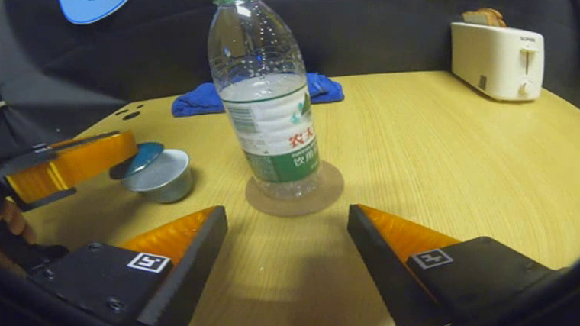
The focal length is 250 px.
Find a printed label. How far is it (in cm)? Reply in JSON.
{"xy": [281, 137], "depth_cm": 19.2}
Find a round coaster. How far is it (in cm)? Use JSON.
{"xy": [293, 208], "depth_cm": 23.5}
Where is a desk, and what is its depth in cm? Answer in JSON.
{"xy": [465, 171], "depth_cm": 22.4}
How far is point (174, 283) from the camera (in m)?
0.070
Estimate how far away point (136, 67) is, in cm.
64.1
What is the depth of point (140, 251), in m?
0.089
